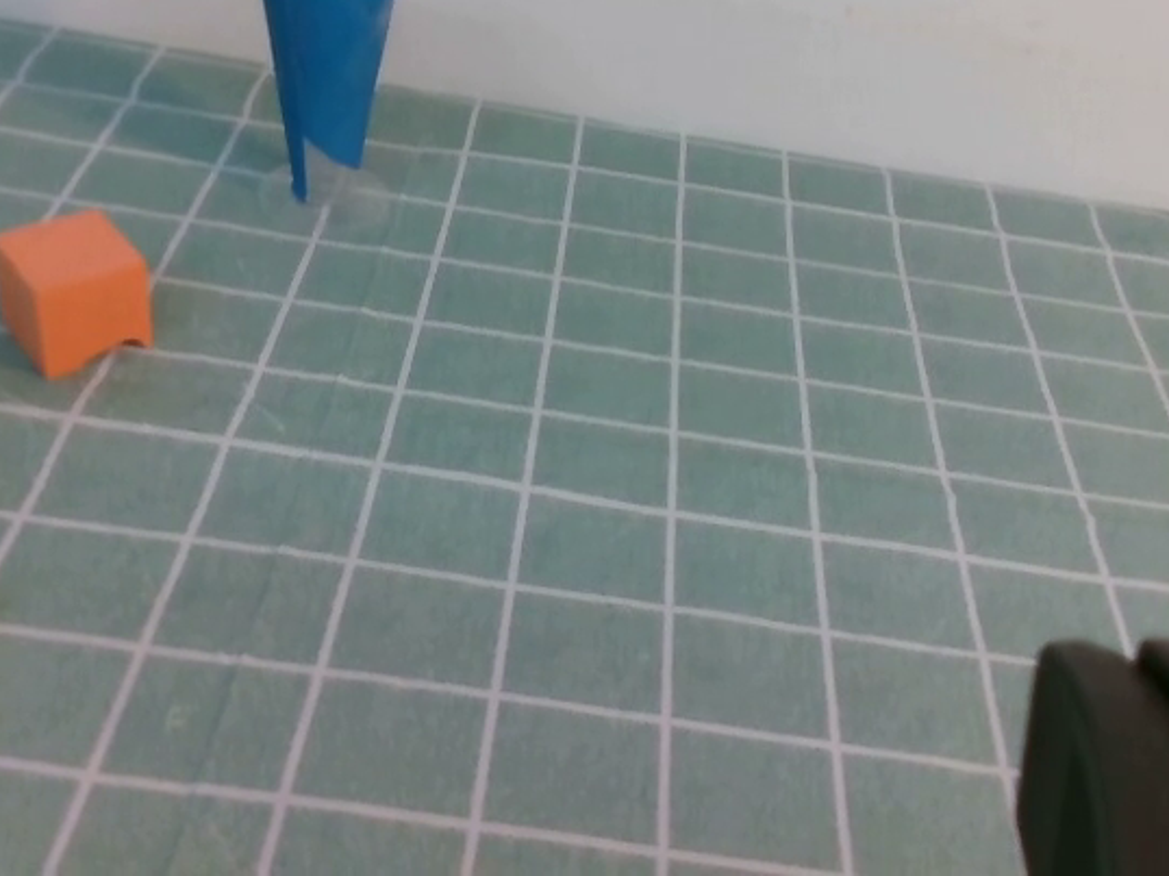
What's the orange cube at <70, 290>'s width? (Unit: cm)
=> 4.9 centimetres wide.
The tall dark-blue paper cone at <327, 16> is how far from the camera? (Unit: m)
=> 0.484 metres.
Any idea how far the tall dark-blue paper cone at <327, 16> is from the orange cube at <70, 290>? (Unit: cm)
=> ~13.9 centimetres
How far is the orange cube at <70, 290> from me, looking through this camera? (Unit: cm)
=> Estimated at 42.7 centimetres.
